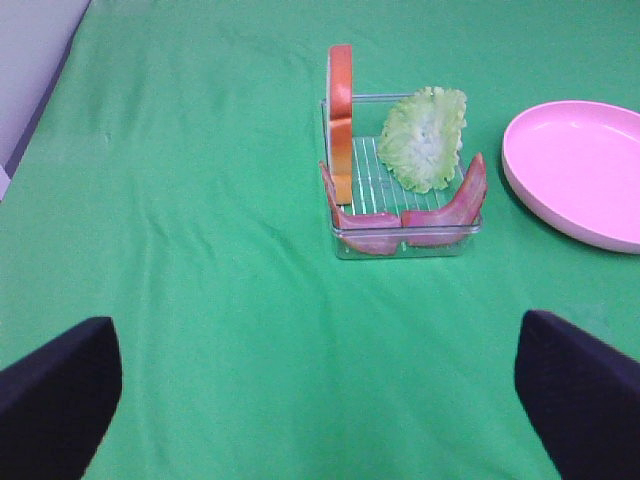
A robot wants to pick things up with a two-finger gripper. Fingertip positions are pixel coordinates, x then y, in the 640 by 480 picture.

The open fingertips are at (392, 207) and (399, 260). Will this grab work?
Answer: Yes

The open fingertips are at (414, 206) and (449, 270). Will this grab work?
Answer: Yes

